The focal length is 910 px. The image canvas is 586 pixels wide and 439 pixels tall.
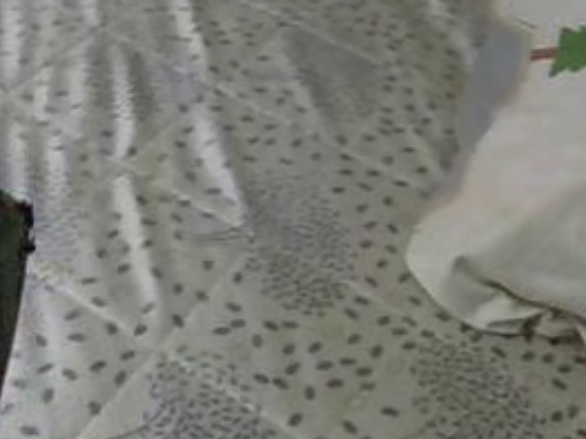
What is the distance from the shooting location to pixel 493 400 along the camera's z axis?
0.49 m

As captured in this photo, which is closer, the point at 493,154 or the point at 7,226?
the point at 7,226

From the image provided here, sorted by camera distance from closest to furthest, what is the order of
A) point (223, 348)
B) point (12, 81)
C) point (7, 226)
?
point (7, 226) → point (223, 348) → point (12, 81)

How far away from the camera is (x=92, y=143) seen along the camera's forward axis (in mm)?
565

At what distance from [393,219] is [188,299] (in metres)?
0.14

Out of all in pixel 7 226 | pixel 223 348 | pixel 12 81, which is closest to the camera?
pixel 7 226

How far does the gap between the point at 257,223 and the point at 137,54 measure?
16.7 centimetres

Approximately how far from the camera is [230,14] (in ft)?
2.18

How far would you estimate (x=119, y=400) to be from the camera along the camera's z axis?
0.46 metres

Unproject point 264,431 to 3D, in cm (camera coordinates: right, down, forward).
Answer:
(-1.5, 10.6, 45.7)

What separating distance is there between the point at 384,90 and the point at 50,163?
0.24 metres

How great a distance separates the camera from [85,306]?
487 millimetres

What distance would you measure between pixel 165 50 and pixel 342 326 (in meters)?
0.25

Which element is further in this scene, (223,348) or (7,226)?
(223,348)

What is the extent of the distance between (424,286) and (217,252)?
4.73 inches

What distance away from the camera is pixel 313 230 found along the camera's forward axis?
0.54 metres

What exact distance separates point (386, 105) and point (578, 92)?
0.16m

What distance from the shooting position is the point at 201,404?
1.511 feet

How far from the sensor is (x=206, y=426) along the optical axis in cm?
45.4

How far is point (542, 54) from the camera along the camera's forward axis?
529mm

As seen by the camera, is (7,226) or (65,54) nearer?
(7,226)

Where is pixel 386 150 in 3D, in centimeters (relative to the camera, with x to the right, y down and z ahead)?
(6.1, -4.5, 59.6)

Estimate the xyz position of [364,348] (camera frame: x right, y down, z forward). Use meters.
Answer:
(0.038, 0.070, 0.495)
